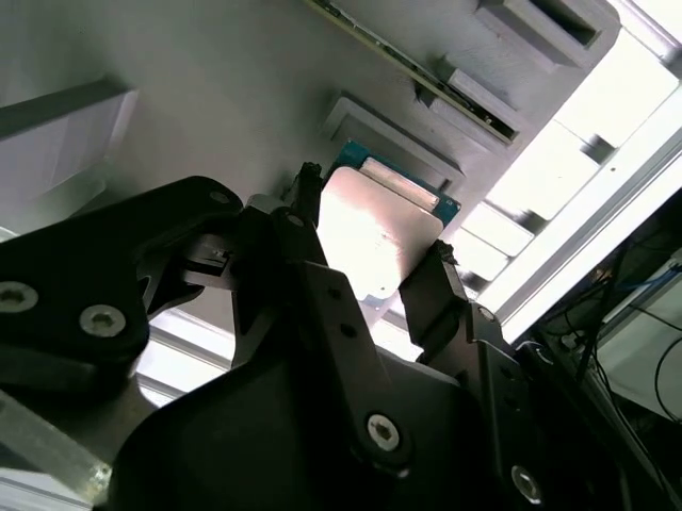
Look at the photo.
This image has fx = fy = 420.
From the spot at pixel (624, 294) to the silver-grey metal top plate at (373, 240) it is 103.7 cm.
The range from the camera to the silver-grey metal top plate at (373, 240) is 14.4 cm.
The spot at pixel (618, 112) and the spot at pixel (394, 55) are 9.8 cm apart.
